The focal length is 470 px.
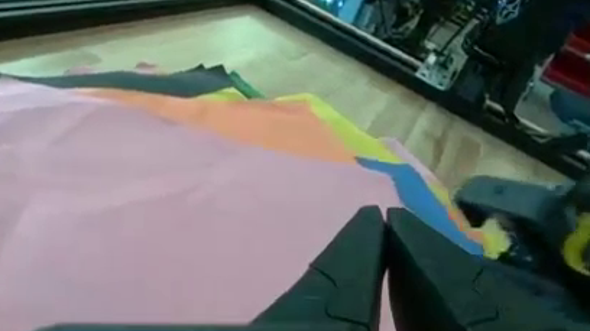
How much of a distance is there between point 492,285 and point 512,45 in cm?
62.6

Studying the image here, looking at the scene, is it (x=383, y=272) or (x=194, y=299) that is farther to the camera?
(x=194, y=299)

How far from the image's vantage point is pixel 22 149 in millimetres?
305

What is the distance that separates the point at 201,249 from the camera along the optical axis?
11.55 inches

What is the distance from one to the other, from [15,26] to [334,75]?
1.198 ft

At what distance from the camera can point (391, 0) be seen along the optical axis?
94.19 inches

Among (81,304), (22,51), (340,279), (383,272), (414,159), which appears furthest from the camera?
(414,159)

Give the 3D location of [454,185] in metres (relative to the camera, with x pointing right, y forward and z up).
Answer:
(0.173, 0.494, -0.022)

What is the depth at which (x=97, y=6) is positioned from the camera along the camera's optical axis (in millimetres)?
497

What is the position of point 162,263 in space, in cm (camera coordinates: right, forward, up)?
(-7.4, 27.5, -5.5)

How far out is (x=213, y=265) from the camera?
0.938 ft

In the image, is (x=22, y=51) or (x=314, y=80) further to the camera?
(x=314, y=80)

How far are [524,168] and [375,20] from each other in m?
1.978

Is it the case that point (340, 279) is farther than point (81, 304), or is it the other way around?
point (81, 304)

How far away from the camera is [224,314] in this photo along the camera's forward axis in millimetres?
262

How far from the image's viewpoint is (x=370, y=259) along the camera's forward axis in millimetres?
77

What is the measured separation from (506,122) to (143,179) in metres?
0.546

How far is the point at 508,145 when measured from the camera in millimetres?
665

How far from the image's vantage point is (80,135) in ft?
1.092

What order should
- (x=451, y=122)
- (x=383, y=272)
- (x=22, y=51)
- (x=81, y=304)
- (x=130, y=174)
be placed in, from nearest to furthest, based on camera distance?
(x=383, y=272) < (x=81, y=304) < (x=130, y=174) < (x=22, y=51) < (x=451, y=122)

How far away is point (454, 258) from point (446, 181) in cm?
43.7

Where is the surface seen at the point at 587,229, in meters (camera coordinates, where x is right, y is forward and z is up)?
(0.160, 0.243, -0.035)

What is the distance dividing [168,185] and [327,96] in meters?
0.291
